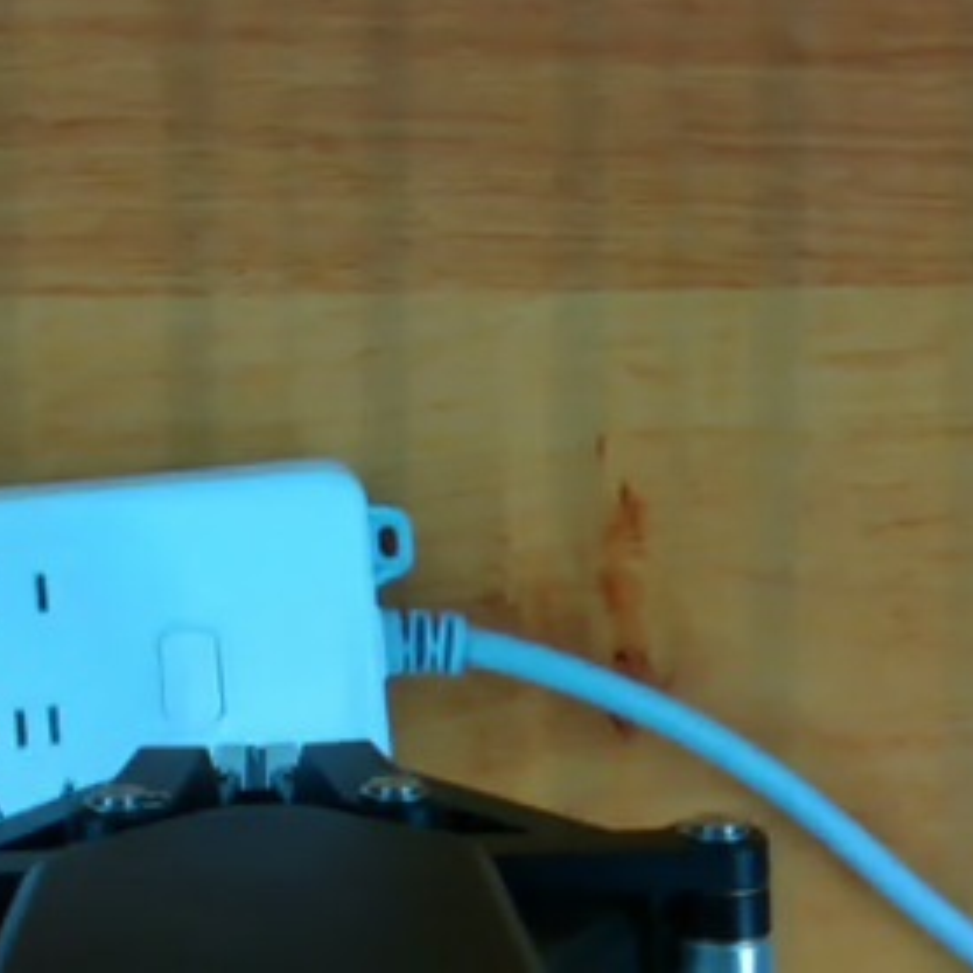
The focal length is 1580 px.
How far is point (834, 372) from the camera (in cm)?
32.5
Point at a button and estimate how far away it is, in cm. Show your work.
Location: (190, 645)
Edges: (192, 631), (192, 722)
Size in the image = 722 - 631 = 91 px
Real size ≈ 1.7 cm
Depth = focal length × real size / size in the image = 1580 × 1.7 / 91 = 29.5 cm
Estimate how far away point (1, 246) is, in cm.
32.4
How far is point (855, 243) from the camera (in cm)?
32.4
